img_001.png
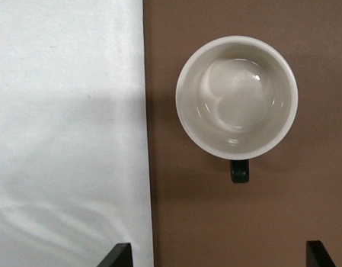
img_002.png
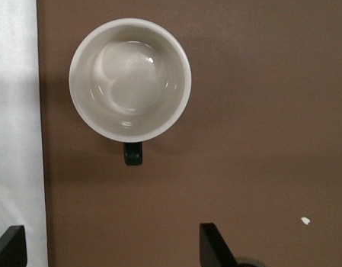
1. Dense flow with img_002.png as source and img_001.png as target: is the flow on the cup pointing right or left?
right
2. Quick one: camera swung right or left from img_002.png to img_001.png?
left
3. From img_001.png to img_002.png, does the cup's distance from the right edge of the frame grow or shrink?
grow
